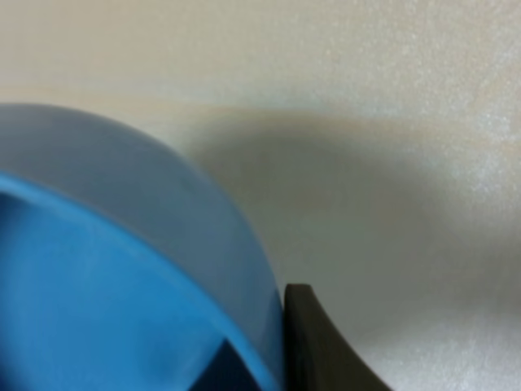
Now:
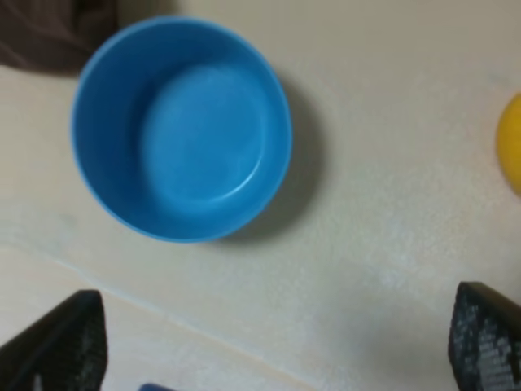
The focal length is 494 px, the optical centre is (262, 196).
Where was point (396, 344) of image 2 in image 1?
out of view
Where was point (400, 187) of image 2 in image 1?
out of view
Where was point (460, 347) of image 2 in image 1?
on the gripper
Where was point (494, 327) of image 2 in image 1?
on the gripper
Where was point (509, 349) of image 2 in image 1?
on the gripper
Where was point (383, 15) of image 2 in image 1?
out of view
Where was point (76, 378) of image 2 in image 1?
on the gripper
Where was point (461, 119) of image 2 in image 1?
out of view
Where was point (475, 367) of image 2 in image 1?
on the gripper
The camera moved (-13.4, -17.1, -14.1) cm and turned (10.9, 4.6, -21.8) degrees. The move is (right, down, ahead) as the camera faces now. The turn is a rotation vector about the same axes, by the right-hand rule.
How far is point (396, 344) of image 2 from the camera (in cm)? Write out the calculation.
Match in image 1: out of view, so can't triangulate
Estimated depth ≈ 32.8 cm
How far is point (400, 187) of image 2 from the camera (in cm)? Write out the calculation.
Match in image 1: out of view, so can't triangulate
Estimated depth ≈ 31.2 cm
